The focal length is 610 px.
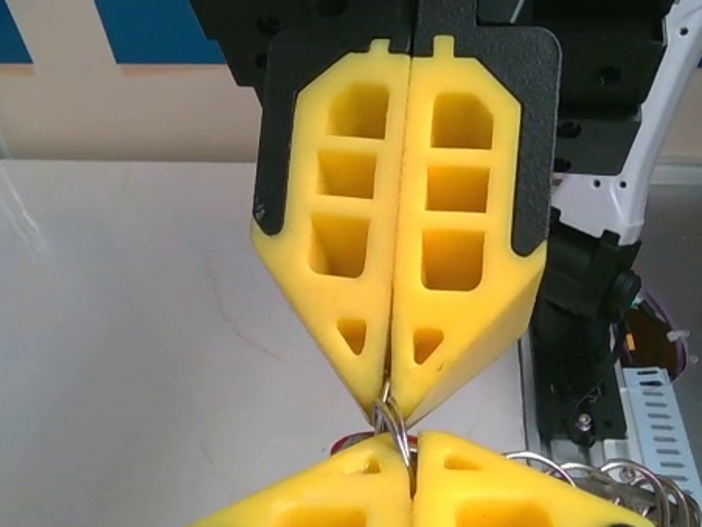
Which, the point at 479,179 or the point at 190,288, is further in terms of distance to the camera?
the point at 190,288

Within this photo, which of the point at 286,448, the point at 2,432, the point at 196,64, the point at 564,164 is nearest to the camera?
the point at 564,164

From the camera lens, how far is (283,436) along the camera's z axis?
1.707ft

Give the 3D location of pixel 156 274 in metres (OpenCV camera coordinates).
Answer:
(-0.210, 0.011, 0.683)

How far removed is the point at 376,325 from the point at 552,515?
0.042 metres

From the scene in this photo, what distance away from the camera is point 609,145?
0.146 metres

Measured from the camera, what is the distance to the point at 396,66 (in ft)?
0.348

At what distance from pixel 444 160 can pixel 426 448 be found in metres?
0.046

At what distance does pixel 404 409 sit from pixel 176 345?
0.539 metres

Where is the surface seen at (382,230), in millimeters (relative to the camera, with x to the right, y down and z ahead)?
(5, -6, 103)

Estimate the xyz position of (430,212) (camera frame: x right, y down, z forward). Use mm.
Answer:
(13, -9, 101)

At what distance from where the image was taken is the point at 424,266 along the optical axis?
10.6 cm

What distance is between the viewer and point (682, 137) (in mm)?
725

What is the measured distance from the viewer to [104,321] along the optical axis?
2.095 feet

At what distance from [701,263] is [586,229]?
0.869 feet

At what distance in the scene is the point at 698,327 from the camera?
1.819ft

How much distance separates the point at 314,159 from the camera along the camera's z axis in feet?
0.349

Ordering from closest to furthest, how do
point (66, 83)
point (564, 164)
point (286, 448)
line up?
point (564, 164) < point (286, 448) < point (66, 83)

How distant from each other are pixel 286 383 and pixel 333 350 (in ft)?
1.540

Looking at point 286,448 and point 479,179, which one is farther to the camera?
point 286,448

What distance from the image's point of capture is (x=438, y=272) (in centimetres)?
10.9

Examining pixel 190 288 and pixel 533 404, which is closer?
pixel 533 404

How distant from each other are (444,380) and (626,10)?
87 millimetres
